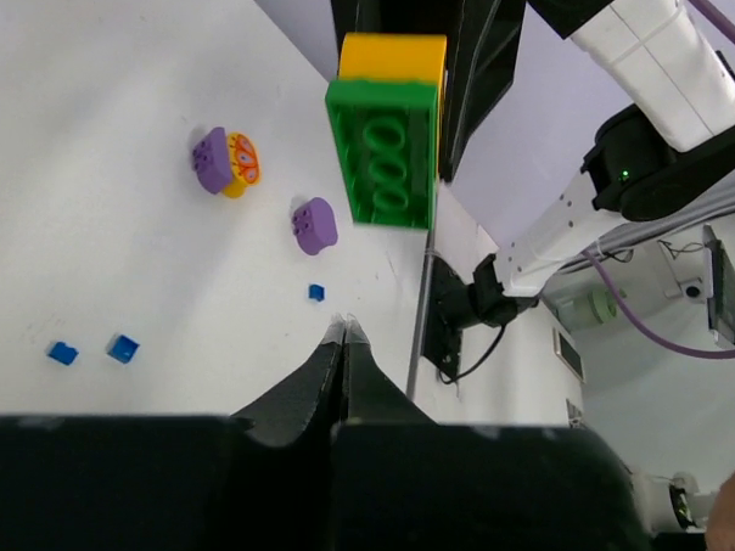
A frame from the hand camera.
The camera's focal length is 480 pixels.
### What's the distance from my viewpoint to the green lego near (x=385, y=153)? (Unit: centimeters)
15.4 cm

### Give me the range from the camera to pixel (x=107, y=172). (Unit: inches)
16.1 in

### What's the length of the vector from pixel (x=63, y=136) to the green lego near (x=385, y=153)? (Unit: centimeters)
35.9 cm

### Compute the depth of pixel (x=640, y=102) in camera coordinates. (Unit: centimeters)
35.5 cm

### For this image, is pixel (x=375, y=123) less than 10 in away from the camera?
yes

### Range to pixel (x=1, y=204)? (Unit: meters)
0.337 m

